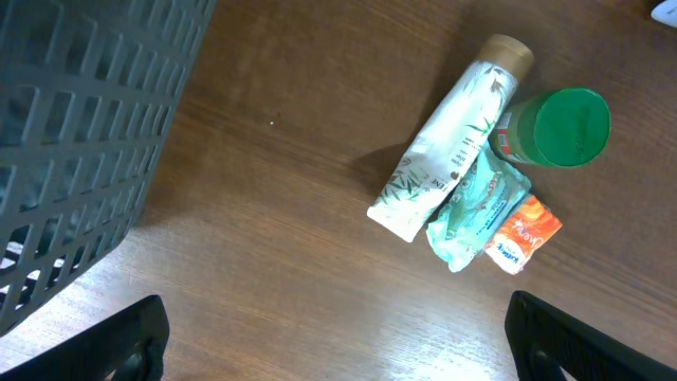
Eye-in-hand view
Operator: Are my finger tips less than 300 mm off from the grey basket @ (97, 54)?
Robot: Yes.
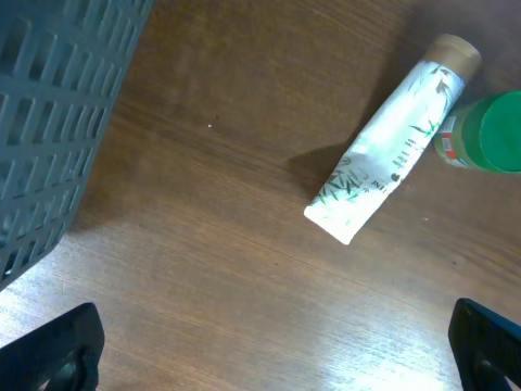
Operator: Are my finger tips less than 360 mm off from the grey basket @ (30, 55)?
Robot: Yes.
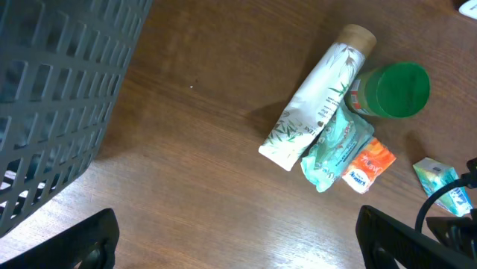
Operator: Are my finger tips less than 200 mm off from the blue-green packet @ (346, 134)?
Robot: No.
